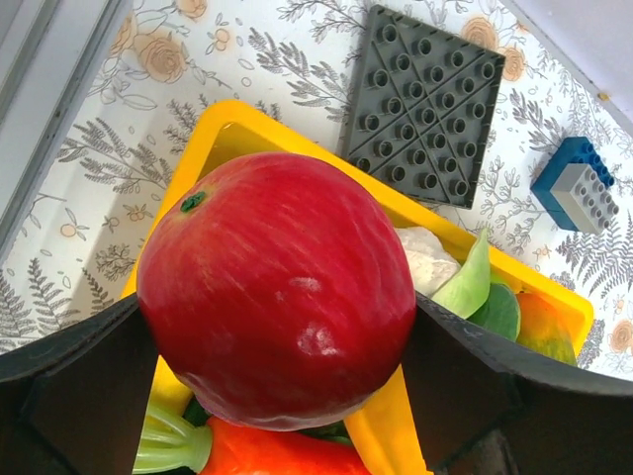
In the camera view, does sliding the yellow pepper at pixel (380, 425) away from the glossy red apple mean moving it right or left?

right

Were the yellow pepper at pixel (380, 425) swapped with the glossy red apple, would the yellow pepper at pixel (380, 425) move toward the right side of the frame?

no

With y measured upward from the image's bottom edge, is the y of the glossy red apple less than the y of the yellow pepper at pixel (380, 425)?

no

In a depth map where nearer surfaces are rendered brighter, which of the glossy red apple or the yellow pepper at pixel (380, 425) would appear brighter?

the glossy red apple

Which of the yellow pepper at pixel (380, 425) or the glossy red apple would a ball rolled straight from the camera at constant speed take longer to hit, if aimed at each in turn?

the yellow pepper

